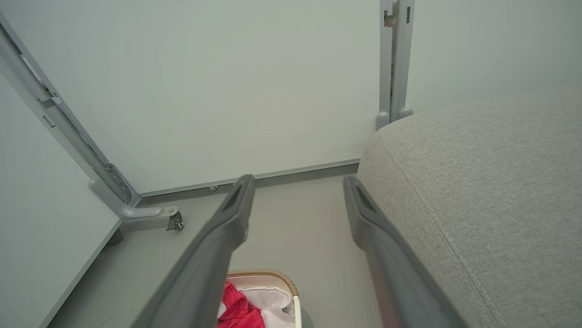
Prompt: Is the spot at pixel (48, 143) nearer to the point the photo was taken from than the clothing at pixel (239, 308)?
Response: nope

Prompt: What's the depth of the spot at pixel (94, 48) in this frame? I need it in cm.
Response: That's 57.6 centimetres.

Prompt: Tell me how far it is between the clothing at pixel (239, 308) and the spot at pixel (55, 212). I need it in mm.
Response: I'd say 599 millimetres.

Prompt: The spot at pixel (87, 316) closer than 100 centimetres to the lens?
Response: yep

